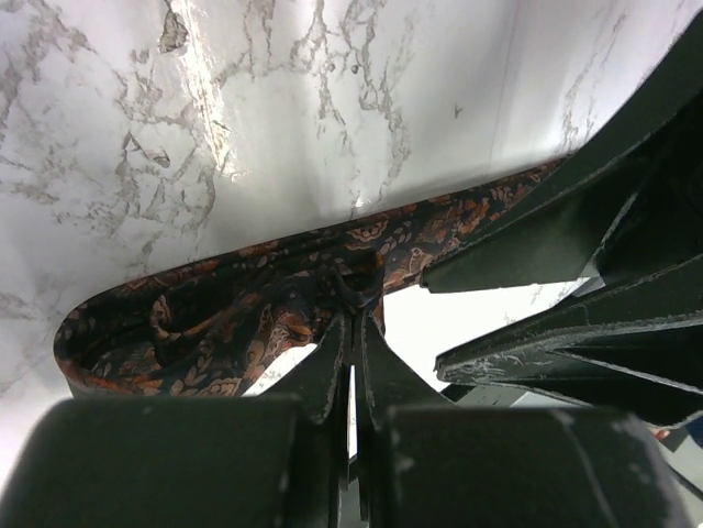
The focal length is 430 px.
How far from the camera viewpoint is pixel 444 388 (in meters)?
0.349

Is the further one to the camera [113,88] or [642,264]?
[642,264]

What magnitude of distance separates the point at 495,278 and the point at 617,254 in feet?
0.154

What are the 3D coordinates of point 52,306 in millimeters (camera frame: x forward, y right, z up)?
(119, -85, -11)

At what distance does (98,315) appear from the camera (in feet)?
0.395

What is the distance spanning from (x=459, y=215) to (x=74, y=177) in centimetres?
15.0

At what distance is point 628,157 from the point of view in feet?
0.422

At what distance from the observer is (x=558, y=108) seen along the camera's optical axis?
0.221m

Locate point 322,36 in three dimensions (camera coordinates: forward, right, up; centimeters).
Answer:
(12.3, -1.0, 6.6)

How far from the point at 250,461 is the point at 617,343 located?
0.436 ft

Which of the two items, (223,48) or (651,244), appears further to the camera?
(651,244)

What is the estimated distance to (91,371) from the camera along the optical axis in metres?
0.116

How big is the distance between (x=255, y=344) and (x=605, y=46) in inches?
8.76

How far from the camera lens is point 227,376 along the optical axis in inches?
5.09

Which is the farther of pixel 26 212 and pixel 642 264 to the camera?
pixel 642 264

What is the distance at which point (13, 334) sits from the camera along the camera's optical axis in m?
0.117

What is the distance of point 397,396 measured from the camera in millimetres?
77

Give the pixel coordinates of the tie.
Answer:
[198,330]
